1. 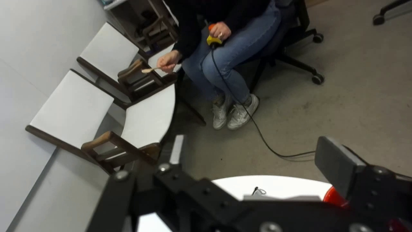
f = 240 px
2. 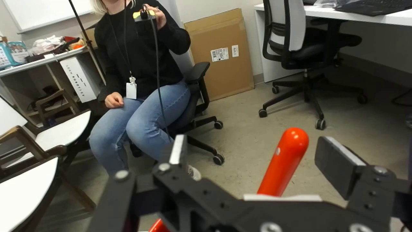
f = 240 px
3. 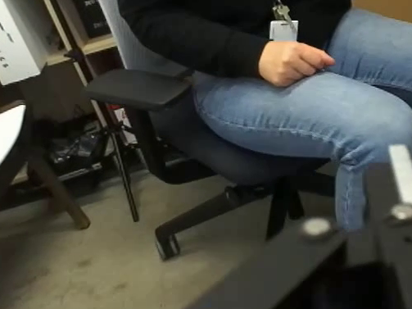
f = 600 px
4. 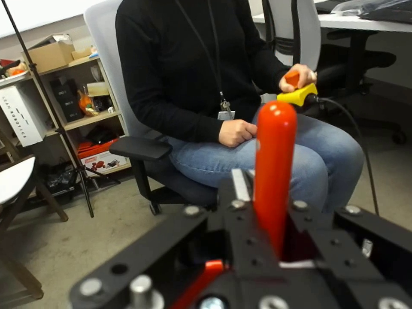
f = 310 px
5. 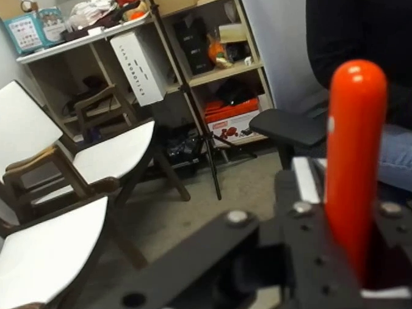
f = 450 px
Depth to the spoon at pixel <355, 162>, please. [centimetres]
11cm
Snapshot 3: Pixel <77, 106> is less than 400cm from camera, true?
Yes
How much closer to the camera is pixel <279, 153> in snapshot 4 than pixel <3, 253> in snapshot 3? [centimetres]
207cm
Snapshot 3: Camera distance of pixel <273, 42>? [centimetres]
96cm
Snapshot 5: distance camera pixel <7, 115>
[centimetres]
201cm
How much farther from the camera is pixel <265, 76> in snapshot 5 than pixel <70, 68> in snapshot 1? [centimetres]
58cm
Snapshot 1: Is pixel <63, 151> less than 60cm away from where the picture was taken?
No
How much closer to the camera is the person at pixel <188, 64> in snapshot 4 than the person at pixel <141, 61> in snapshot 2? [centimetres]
30cm
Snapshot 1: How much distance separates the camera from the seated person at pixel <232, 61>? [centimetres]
134cm
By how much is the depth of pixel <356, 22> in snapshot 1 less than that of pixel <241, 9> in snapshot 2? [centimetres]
36cm
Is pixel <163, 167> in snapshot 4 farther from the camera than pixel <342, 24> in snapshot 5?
Yes
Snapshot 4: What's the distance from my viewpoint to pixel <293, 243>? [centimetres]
12cm
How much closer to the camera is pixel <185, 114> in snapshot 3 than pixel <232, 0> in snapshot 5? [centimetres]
94cm
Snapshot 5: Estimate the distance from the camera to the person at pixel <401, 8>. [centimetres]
90cm
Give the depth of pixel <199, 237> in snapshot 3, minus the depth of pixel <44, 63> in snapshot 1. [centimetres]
37cm
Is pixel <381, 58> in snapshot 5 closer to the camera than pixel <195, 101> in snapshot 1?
Yes
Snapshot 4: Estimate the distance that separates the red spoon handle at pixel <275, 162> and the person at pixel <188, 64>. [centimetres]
83cm
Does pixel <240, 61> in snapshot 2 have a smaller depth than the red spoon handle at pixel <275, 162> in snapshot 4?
No
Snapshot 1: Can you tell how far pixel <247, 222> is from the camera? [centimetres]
7cm
